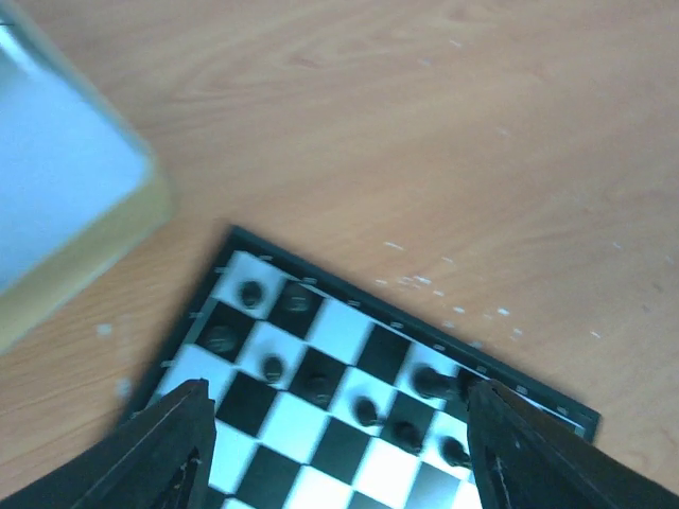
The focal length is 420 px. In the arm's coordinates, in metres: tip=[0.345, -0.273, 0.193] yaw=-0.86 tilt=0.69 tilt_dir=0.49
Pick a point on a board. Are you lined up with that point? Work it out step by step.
Board: at (293, 347)
Spot straight below the gripper: (294, 376)
Offset right in the image ≈ -0.001 m
Offset up in the image ≈ 0.017 m
Image right, in the arm's axes = (cos(yaw), sin(yaw)) = (cos(-0.86), sin(-0.86)) = (0.652, -0.758)
Image up, in the arm's axes = (-sin(yaw), cos(yaw)) = (0.758, 0.652)
Move = offset right × image right + offset up × image up = -0.001 × (0.652, -0.758) + 0.017 × (0.758, 0.652) = (0.012, 0.012) m
New position = tip + move = (0.345, -0.273) + (0.012, 0.012) = (0.357, -0.261) m
Length of the move = √(0.012² + 0.012²) = 0.017 m
Lined up (within 0.02 m)? 0.017 < 0.02, so yes
